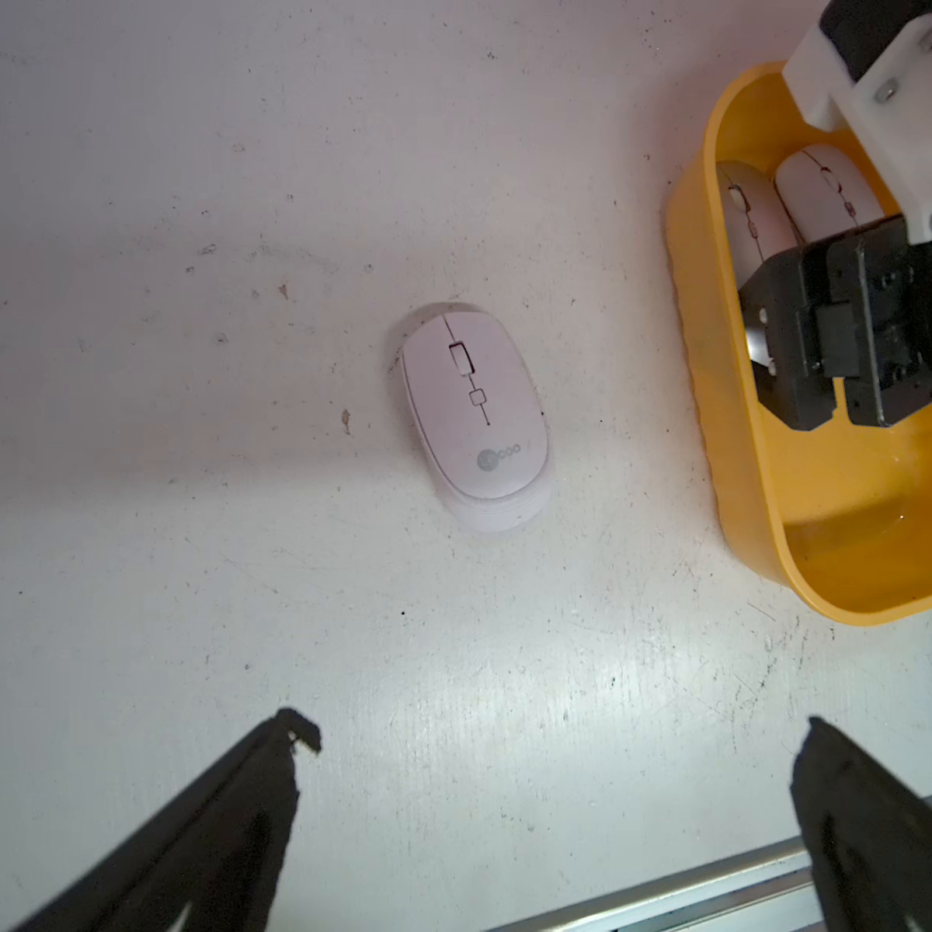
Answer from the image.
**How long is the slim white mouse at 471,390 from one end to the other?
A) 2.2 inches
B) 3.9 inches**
B) 3.9 inches

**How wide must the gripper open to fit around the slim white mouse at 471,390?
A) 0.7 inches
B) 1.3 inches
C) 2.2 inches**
C) 2.2 inches

